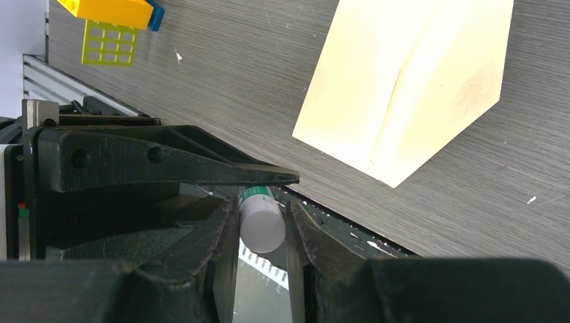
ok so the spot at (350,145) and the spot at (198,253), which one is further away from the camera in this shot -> the spot at (350,145)
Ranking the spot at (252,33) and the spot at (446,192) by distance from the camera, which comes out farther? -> the spot at (252,33)
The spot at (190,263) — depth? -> 0.074 metres
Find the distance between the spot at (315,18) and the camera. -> 0.340 metres
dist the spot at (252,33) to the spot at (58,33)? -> 0.411 metres
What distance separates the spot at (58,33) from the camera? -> 0.551 metres
